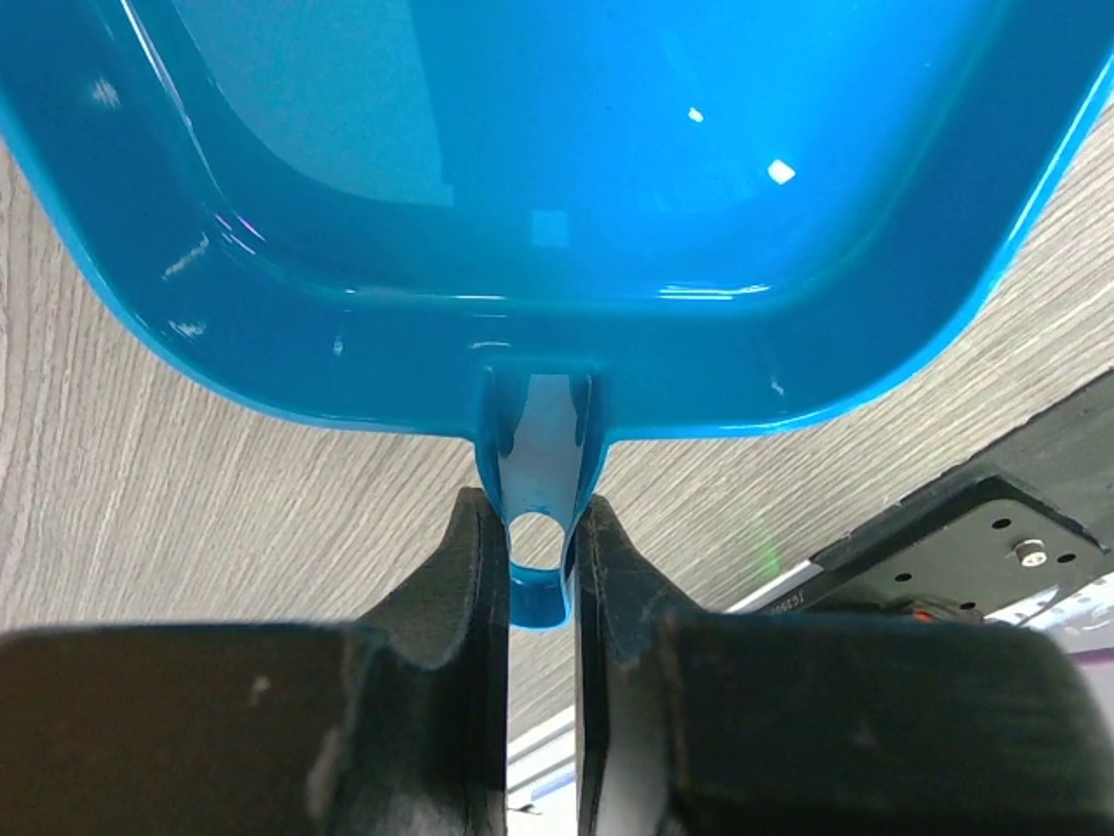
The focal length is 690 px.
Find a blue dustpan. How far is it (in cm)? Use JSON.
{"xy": [540, 230], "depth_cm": 11.2}
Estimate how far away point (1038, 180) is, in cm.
7.7
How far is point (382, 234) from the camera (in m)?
0.11
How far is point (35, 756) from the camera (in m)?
0.03
